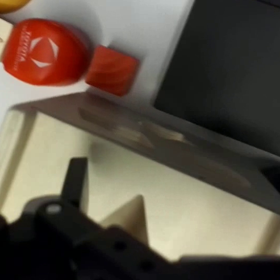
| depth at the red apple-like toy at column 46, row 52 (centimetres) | 25.1 |
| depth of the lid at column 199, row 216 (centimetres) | 16.7 |
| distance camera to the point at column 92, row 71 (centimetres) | 27.0 |
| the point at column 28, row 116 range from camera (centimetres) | 16.4 |
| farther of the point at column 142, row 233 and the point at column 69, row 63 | point at column 69, row 63 |
